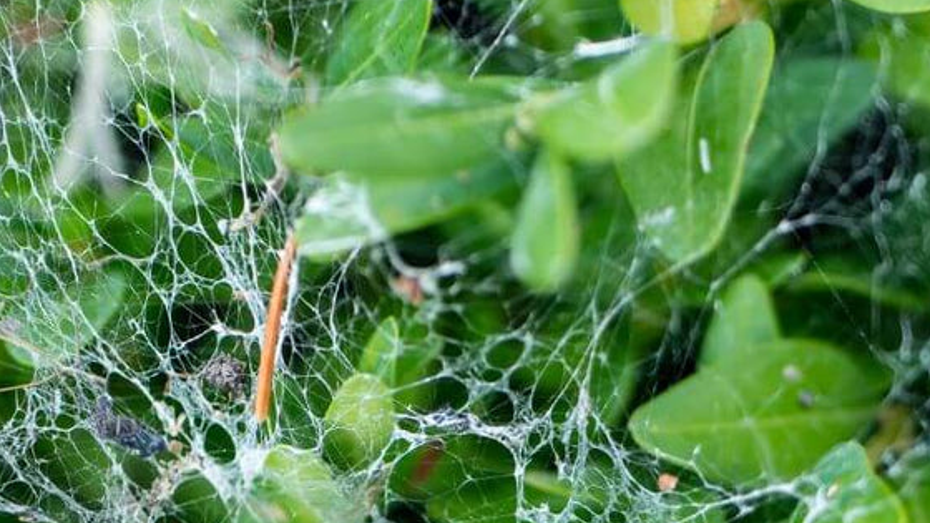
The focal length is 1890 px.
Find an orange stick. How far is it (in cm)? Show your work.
Pixel: (273, 331)
Edge pixels: (258, 422), (289, 233)
Size in pixels = sqrt((289 - 258)^2 + (422 - 233)^2) = 192 px
Real size ≈ 1.6 cm
Distance = focal length * real size / size in pixels = 1890 * 1.6 / 192 = 15.8 cm
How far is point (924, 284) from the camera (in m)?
0.182
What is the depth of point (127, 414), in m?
0.174
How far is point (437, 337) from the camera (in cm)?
16.7
